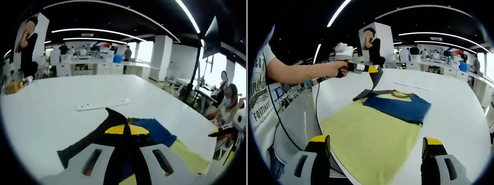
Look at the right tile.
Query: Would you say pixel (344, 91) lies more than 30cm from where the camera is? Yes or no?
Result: yes
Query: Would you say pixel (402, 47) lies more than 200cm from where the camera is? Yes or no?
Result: yes
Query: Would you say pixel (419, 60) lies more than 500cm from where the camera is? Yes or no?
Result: no
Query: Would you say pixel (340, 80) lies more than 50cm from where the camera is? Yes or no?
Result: yes
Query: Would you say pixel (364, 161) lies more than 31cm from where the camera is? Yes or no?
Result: no
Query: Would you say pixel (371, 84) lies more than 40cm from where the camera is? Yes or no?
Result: yes
